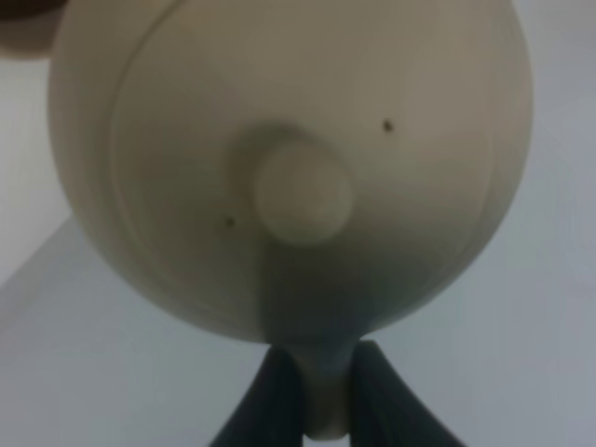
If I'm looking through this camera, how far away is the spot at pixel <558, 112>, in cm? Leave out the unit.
38.7
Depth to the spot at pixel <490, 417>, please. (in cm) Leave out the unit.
46.1
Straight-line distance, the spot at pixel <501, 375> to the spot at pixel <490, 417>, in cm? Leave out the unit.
3.9
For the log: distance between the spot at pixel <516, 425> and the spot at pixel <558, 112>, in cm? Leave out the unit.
24.9
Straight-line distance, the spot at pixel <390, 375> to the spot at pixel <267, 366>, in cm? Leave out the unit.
2.2
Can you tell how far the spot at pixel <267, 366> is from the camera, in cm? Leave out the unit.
10.4
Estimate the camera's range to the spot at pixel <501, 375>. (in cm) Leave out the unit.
44.9
